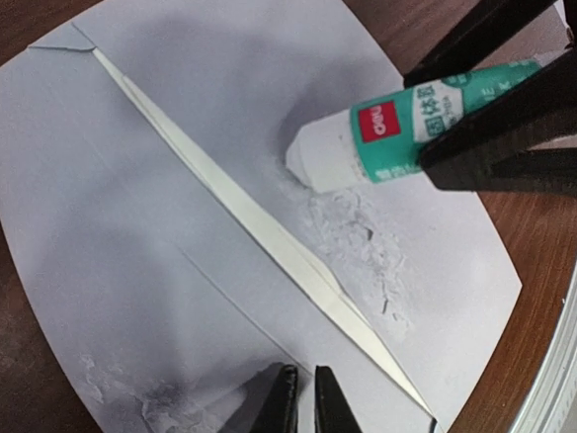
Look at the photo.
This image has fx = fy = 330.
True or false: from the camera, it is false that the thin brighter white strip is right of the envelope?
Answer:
false
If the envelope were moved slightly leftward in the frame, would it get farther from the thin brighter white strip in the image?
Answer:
yes
